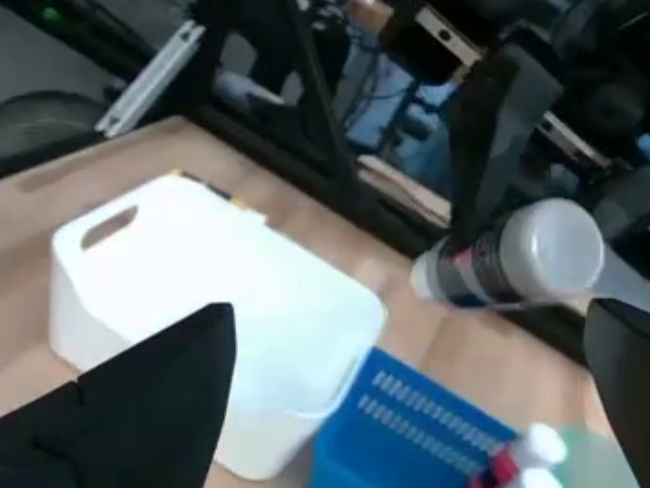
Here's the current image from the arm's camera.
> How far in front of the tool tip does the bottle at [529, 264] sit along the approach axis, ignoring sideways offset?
0.086 m
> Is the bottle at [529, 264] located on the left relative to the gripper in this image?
no
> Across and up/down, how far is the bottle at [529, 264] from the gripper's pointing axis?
0.042 m to the right, then 0.023 m down
